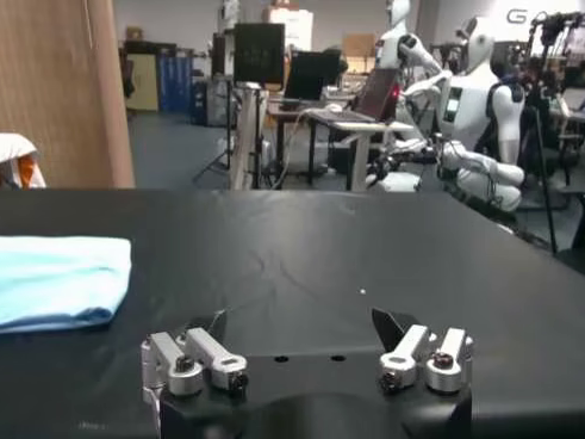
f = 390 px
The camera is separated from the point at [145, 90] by 633 centimeters.
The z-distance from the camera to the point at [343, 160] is 407 centimeters.
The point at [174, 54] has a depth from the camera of 613 centimeters.
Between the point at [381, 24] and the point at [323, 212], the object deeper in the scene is the point at [381, 24].
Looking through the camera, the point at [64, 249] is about 46 centimeters away.
